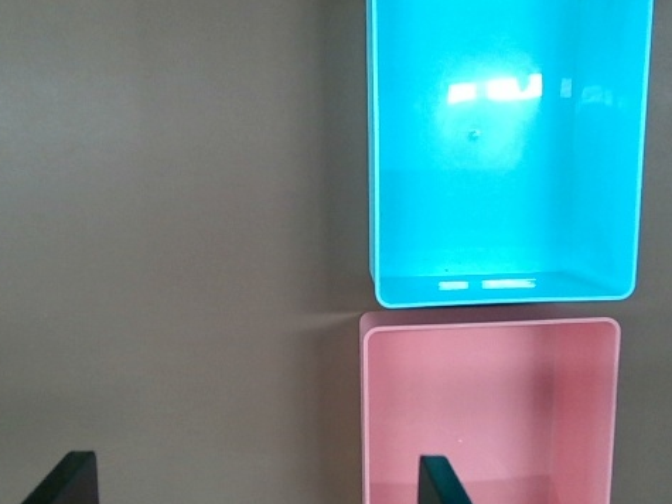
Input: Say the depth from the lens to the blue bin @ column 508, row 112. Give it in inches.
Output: 23.2 inches.
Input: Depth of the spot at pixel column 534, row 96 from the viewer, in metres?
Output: Around 0.590 metres.
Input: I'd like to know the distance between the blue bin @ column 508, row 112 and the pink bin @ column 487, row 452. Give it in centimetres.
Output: ~37.7 centimetres
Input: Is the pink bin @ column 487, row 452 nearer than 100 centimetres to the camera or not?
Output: Yes.
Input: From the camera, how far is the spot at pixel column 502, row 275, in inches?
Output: It's 23.9 inches away.
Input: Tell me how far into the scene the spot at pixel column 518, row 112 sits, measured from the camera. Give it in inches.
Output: 23.2 inches from the camera.
